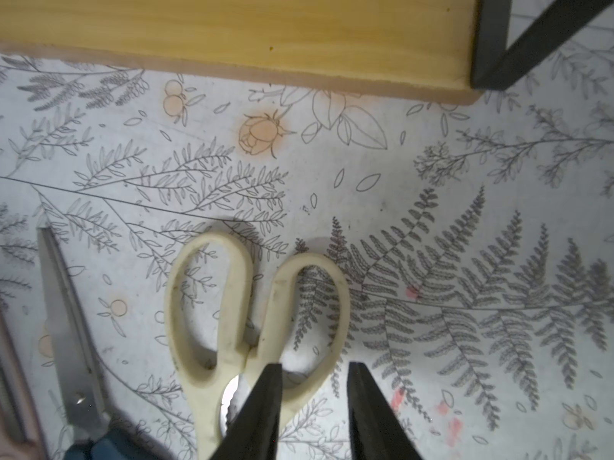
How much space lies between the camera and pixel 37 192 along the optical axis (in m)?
0.14

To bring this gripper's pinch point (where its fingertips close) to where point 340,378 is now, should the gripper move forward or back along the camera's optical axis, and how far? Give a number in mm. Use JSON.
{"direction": "forward", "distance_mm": 25}

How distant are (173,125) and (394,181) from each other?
109mm

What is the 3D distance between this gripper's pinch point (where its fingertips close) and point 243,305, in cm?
4.3

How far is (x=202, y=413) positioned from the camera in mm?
117

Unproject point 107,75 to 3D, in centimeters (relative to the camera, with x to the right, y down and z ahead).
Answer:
(-9.9, -7.1, 13.0)

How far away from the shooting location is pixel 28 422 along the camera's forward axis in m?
0.13

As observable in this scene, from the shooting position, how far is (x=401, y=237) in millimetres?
117

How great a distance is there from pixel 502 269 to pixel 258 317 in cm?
11.3

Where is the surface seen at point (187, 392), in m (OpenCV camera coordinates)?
(-0.054, 0.069, 0.118)

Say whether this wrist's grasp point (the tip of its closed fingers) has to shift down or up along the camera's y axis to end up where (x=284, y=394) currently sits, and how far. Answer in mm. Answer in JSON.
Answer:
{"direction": "down", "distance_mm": 19}

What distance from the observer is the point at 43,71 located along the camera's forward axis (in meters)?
0.13

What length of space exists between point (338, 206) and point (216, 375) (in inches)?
3.54

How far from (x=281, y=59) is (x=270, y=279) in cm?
9.1

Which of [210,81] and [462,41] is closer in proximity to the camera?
[462,41]

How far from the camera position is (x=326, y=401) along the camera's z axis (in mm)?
121

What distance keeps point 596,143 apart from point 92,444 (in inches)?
10.34

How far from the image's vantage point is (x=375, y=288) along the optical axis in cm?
11.8

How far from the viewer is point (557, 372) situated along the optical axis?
11.1 centimetres

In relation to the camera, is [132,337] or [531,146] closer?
[531,146]

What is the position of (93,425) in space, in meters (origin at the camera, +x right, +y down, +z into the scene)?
(-0.101, 0.087, 0.126)

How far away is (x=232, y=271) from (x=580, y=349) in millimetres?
157

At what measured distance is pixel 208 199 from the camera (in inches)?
4.96

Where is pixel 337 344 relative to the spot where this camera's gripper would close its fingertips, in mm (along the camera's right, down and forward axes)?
(11, -2, 21)

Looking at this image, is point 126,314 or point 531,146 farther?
point 126,314
